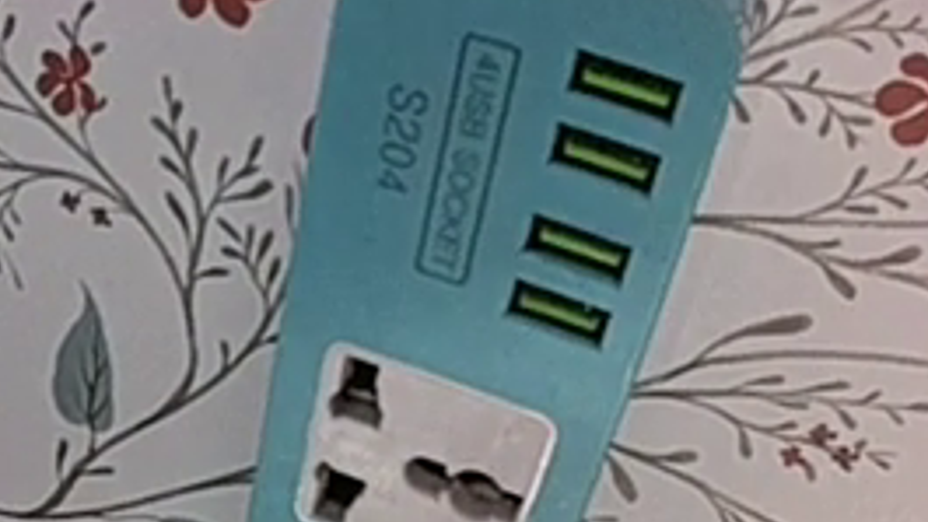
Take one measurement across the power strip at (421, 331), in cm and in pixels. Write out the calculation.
Physical span ~ 4.7 cm
Opposite edges: (287, 290), (625, 395)
Span in pixels = sqrt((625 - 287)**2 + (395 - 290)**2) = 354 px
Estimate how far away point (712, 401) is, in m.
0.18
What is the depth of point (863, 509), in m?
0.18
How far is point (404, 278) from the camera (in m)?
0.15
